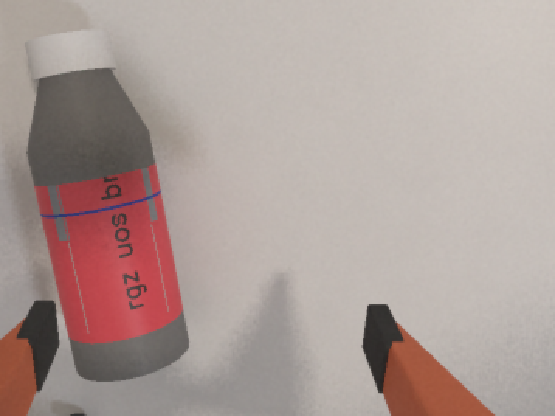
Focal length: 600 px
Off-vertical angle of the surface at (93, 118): 52°
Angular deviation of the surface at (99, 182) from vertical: 65°
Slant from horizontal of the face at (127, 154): 55°
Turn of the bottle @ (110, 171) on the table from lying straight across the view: 81°
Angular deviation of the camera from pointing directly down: 12°
